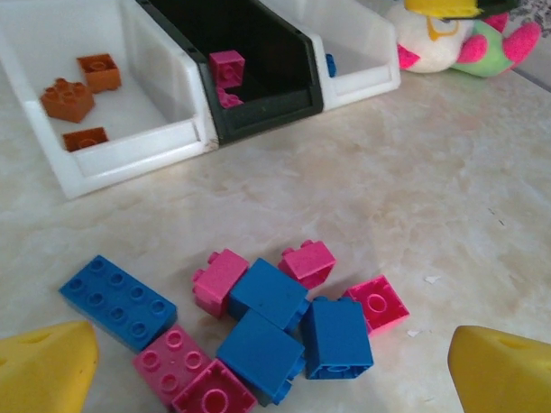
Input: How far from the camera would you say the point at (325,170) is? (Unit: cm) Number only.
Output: 33.9
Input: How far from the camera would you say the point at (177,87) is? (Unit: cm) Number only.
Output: 29.6
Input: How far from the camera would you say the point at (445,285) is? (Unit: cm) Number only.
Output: 27.9
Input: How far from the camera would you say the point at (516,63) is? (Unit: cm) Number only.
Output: 48.2
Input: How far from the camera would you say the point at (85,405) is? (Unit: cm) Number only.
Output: 18.7
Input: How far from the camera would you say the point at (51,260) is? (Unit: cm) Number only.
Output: 23.6
